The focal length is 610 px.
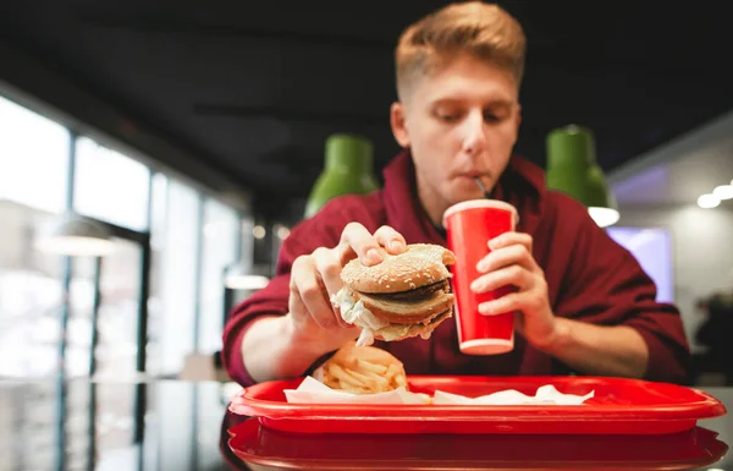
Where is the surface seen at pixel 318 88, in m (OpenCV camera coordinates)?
(-0.50, -1.52, 6.38)

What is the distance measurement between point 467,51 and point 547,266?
0.55 m

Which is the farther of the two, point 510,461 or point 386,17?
point 386,17

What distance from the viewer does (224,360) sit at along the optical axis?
54.6 inches

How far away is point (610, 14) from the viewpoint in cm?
452

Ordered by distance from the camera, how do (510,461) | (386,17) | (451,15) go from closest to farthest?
(510,461) → (451,15) → (386,17)

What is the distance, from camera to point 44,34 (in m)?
5.39

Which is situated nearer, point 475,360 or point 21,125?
point 475,360

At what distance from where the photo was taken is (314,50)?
5477 millimetres

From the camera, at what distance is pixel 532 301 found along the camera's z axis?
1.09m

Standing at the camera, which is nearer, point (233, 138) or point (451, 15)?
point (451, 15)

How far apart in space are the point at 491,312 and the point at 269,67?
5279mm

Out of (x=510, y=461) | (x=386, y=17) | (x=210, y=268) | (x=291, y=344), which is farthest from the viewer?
(x=210, y=268)

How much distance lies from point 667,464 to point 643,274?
2.95 feet

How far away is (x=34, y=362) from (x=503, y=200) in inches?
234

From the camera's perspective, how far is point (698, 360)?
14.9 ft

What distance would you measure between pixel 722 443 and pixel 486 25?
94cm

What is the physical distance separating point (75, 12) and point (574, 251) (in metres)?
4.81

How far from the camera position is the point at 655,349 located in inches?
51.9

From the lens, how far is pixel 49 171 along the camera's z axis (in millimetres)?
6145

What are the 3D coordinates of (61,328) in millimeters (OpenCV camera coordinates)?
(-3147, 958, 6340)

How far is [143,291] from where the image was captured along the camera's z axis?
8117 millimetres

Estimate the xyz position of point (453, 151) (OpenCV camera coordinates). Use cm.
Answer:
(18, -17, 123)
